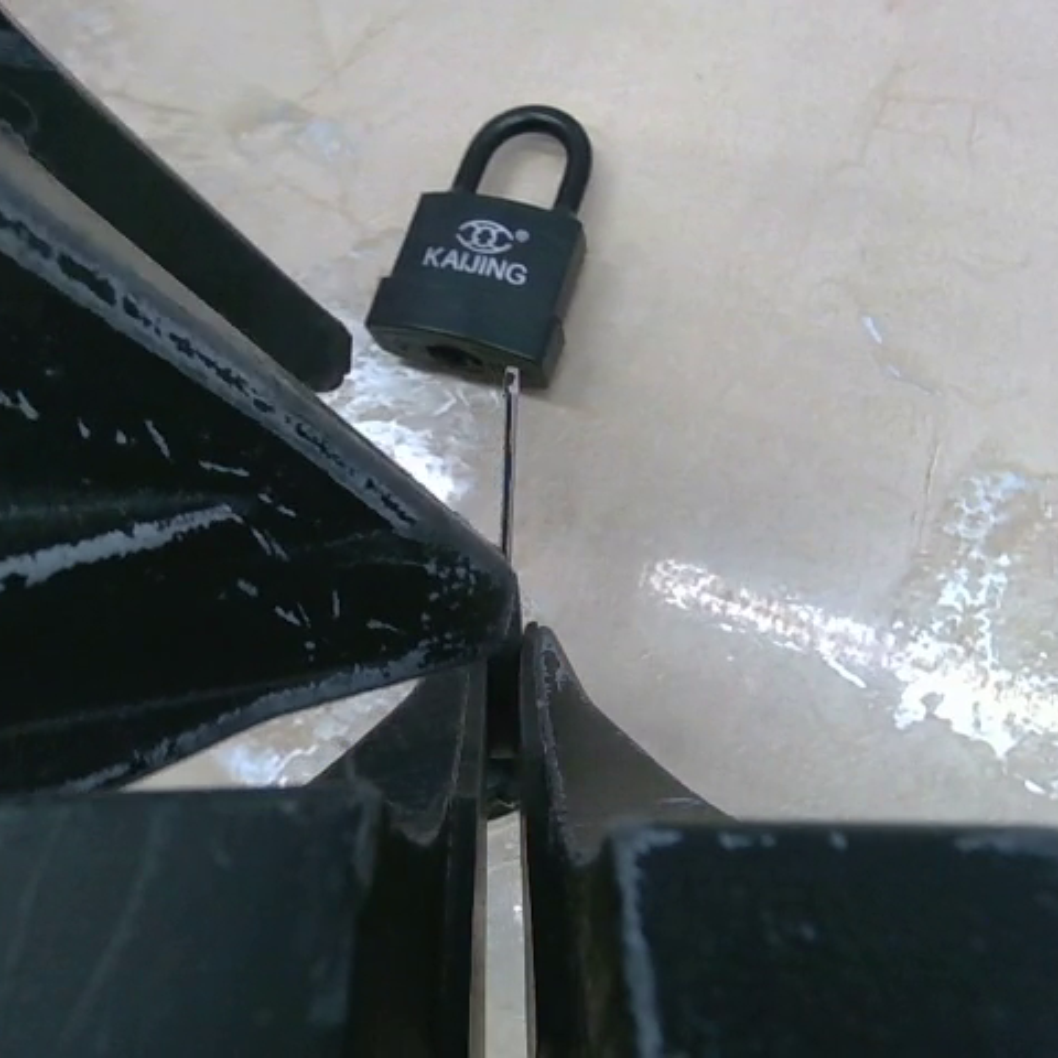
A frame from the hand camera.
distance camera the black KAIJING padlock at (479, 287)
[1] 796 mm
[2] 248 mm
[3] 366 mm
[4] 540 mm
-> [2]
Does the black KAIJING padlock at (479, 287) fit in 22 mm of space side to side?
[1] Yes
[2] No
-> [2]
